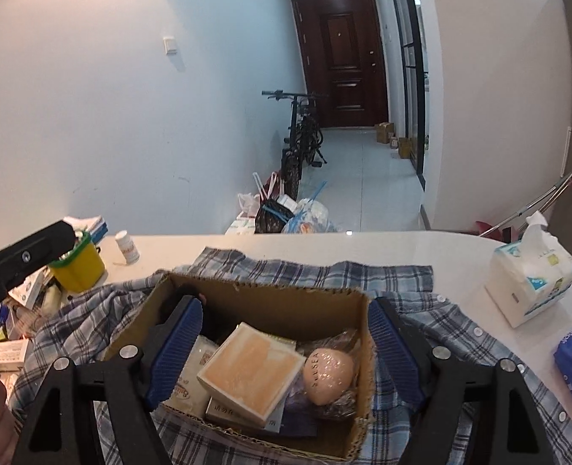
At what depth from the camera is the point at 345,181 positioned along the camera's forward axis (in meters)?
2.235

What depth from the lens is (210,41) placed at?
1.207 metres

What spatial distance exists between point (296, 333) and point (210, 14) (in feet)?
5.859

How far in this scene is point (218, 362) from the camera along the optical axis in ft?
0.464

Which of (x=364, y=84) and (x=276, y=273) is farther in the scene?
(x=364, y=84)

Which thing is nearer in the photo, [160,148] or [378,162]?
[160,148]

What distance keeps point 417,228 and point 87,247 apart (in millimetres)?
1705

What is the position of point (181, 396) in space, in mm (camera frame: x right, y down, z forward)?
(-85, 134, 169)

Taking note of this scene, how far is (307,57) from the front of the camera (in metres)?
3.169

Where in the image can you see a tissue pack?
[529, 281]

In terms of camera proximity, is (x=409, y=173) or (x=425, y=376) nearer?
(x=425, y=376)

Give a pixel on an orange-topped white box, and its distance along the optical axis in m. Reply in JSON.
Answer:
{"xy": [252, 367], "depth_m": 0.142}

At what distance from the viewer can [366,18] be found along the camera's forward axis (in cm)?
257.1

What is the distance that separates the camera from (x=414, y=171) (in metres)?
2.227

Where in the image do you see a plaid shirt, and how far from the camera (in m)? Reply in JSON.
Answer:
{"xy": [430, 285], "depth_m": 0.300}

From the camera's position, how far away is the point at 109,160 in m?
0.752

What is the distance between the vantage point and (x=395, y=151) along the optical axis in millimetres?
2684

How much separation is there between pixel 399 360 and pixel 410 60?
8.805 ft

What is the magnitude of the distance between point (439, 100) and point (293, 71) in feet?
7.797

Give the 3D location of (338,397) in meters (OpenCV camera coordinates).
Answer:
(0.037, 0.117, 0.155)

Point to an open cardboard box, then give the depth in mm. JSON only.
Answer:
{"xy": [267, 298], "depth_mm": 226}
